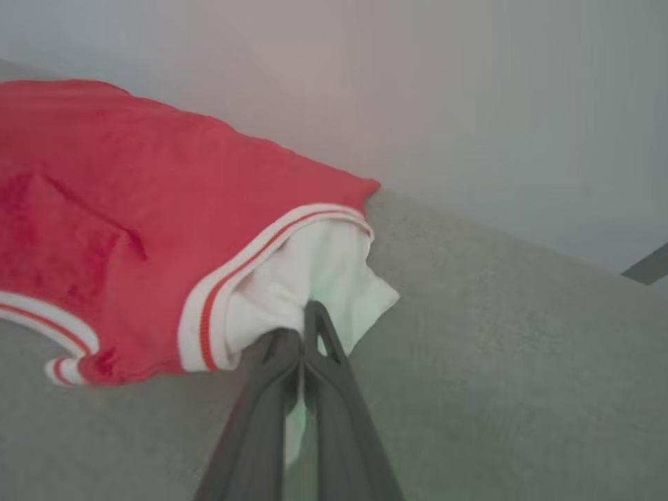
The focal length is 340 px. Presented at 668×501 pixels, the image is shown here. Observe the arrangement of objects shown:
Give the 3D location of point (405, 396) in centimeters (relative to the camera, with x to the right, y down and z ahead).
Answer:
(4.0, 8.4, 20.1)

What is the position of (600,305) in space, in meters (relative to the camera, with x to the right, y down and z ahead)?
(0.188, 0.039, 0.261)

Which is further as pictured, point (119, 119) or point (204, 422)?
point (119, 119)

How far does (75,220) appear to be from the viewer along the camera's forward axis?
204 millimetres

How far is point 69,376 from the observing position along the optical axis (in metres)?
0.162

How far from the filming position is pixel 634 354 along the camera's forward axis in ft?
0.797

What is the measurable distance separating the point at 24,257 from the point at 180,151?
0.405 feet

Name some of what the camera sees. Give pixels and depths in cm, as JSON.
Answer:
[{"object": "pale wall", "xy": [477, 104], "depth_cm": 30.3}]

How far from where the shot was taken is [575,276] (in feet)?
0.892

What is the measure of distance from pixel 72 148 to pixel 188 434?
8.78 inches

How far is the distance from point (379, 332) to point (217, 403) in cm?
10.4

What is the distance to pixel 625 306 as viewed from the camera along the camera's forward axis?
0.265m

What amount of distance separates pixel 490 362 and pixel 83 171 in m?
0.304

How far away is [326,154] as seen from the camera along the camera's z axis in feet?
1.283

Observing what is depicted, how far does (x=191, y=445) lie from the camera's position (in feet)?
0.550

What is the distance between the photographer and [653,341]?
9.91 inches
